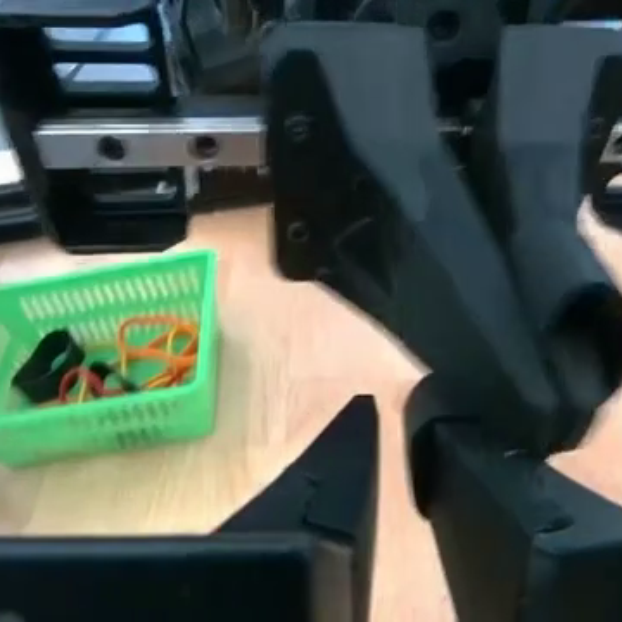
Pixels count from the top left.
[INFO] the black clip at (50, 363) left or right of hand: Left.
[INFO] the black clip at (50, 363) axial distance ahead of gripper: 233 millimetres.
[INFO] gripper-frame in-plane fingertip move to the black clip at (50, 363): 204 millimetres left / 97 millimetres down.
